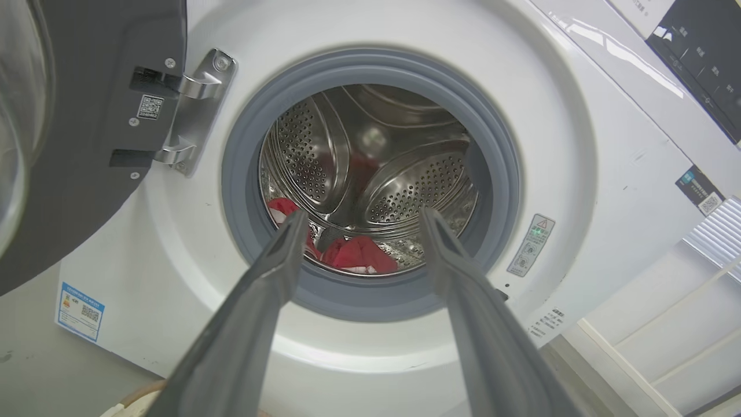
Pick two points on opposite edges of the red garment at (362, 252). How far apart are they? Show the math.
Real size ~ 13.4 cm
Edge pixels: (327, 249), (389, 256)
Size in the image = sqrt((389 - 327)**2 + (256 - 249)**2) = 62 px
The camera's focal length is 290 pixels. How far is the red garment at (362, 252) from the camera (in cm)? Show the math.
Distance from the camera = focal length * real size / size in the image = 290 * 13.4 / 62 = 62.7 cm
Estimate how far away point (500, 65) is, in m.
0.26
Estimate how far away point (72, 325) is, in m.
0.43
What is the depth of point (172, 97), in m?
0.24
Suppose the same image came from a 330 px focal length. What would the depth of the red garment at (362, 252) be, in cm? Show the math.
Distance from the camera = focal length * real size / size in the image = 330 * 13.4 / 62 = 71.3 cm
